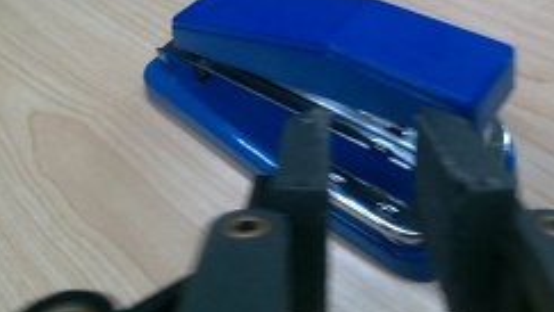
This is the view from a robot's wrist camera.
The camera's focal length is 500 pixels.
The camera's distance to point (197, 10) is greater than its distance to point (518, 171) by 0.9 in.
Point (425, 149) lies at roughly 3.4 in from the camera.
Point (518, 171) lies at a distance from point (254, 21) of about 3.7 in.
